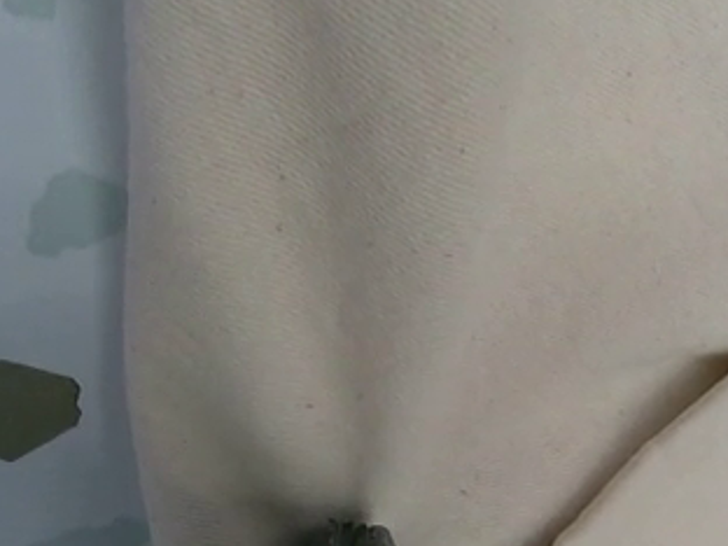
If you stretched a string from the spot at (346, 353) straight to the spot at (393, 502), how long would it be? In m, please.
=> 0.029 metres
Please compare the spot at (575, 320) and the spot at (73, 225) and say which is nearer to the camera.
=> the spot at (73, 225)
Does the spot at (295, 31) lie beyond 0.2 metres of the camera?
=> no
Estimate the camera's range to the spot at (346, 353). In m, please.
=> 0.131 metres
